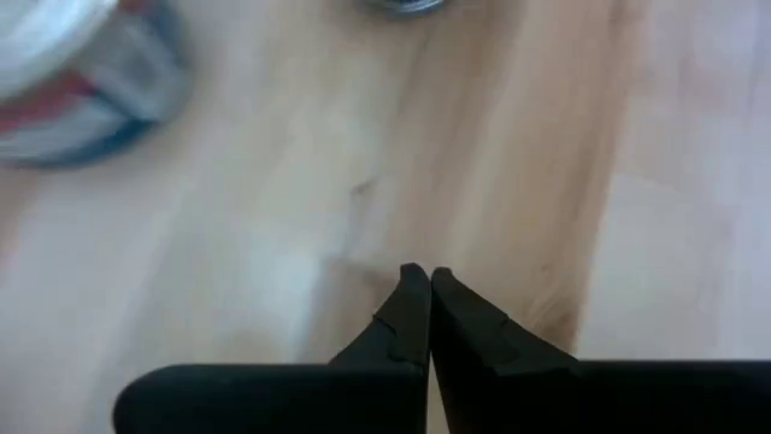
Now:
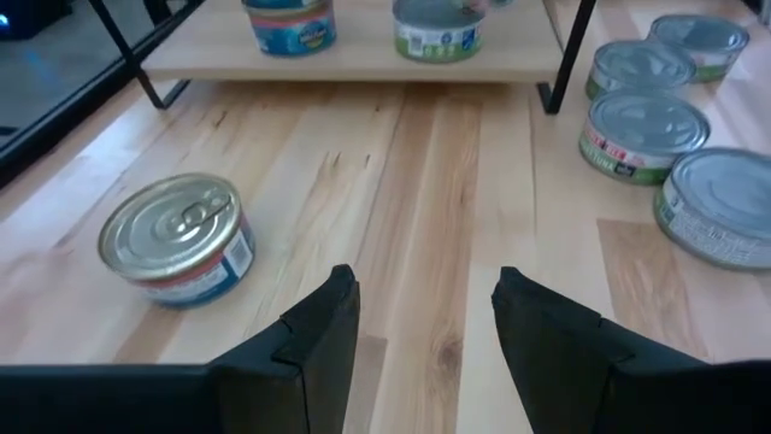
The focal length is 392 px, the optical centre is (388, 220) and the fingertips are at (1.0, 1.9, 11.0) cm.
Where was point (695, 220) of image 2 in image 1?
out of view
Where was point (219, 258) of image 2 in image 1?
[76, 90]
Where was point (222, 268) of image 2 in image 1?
[95, 110]
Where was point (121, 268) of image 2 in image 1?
out of view
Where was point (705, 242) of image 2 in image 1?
out of view
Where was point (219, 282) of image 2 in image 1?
[104, 134]
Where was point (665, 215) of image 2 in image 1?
out of view
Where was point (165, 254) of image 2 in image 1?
out of view
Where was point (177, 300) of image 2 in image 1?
[17, 159]
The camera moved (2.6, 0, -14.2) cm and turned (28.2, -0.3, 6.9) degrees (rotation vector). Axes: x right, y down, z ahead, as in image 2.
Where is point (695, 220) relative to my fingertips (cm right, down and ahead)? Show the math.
Same point in image 1: out of view, so can't triangulate
Estimated depth ≈ 24.8 cm
Right of the camera ≈ 19.7 cm
Down from the camera ≈ -0.1 cm
Offset = (right, down, depth) - fingertips = (19.7, -0.1, 24.8) - (1.0, 1.9, 11.0) = (18.7, -2.0, 13.8) cm
If I closed now, would that point be between the fingertips? no
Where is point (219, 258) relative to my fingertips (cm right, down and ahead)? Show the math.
Same point in image 1: (76, 90)
Lens distortion: small
Without the rotation = (76, 90) rotated by (-28.2, 0.3, -6.9) degrees = (82, 325)
Disparity in x = 82 - 219 = -137 px
Pixels from centre = 82 - 388 = -306 px
Depth = (focal length · move right - pixels from centre · move ahead) / disparity = (392 · 2.6 - (-306) · (-14.2)) / (-137) = (1019.2 - 4345.2) / (-137) = -3326 / (-137) = 24.3 cm
Right of the camera = (x - centre x) · depth / focal length = (219 - 388) · 24.3 / 392 = -10.5 cm
Down from the camera = (y - centre y) · depth / focal length = (258 - 220) · 24.3 / 392 = 2.4 cm
Offset = (right, down, depth) - fingertips = (-10.5, 2.4, 24.3) - (1.0, 1.9, 11.0) = (-11.5, 0.5, 13.3) cm
If I closed now, would that point be between the fingertips? no
